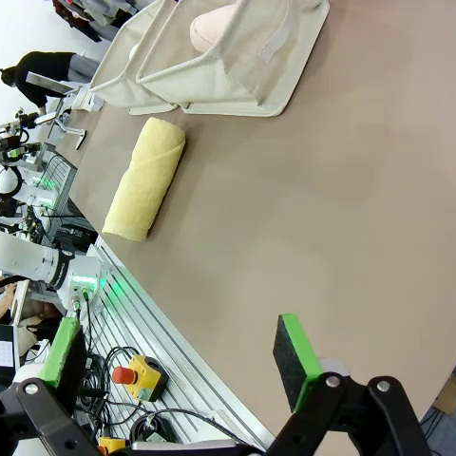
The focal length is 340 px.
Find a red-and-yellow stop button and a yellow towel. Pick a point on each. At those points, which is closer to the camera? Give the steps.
Red-and-yellow stop button: pixel (134, 375), depth ≈ 66.1 cm
Yellow towel: pixel (143, 180), depth ≈ 56.6 cm
Compare the depths: 56.6 < 66.1
Closer: yellow towel
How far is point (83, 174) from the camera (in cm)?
107.8
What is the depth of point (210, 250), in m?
0.466
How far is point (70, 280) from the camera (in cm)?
101.6
